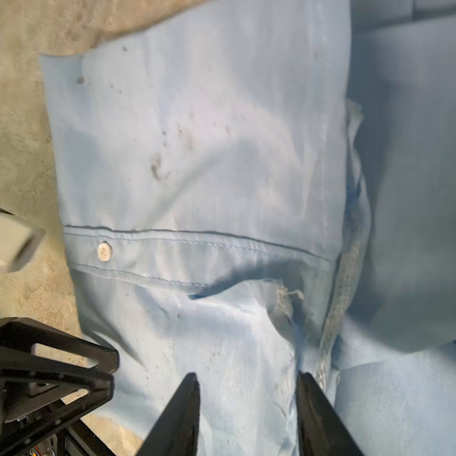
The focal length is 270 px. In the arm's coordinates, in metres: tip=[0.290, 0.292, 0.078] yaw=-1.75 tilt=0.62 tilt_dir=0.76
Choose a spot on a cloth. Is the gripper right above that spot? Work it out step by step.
Cloth: at (226, 175)
Going straight down, the gripper lands at: (301, 315)
Gap right in the image ~ -0.027 m
Gap up in the image ~ 0.072 m
Image right, in the arm's axes = (cos(yaw), sin(yaw)) = (cos(-1.75), sin(-1.75)) = (-0.178, -0.984)
Image up, in the arm's axes = (-sin(yaw), cos(yaw)) = (0.984, -0.178)
Move = gap right * image right + gap up * image up = -0.027 * (-0.178, -0.984) + 0.072 * (0.984, -0.178) = (0.076, 0.014) m
New position = tip + move = (0.290, 0.292) + (0.076, 0.014) = (0.366, 0.306) m
Length of the move = sqrt(0.076**2 + 0.014**2) = 0.077 m
Lined up (within 0.02 m)? 0.077 >= 0.02, so no
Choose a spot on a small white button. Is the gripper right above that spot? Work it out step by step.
Small white button: at (104, 248)
Going straight down, the gripper lands at: (301, 315)
Gap right in the image ~ -0.126 m
Gap up in the image ~ 0.031 m
Image right, in the arm's axes = (cos(yaw), sin(yaw)) = (cos(-1.75), sin(-1.75)) = (-0.178, -0.984)
Image up, in the arm's axes = (-sin(yaw), cos(yaw)) = (0.984, -0.178)
Move = gap right * image right + gap up * image up = -0.126 * (-0.178, -0.984) + 0.031 * (0.984, -0.178) = (0.053, 0.118) m
New position = tip + move = (0.290, 0.292) + (0.053, 0.118) = (0.343, 0.410) m
Length of the move = sqrt(0.053**2 + 0.118**2) = 0.129 m
Lined up (within 0.02 m)? 0.129 >= 0.02, so no
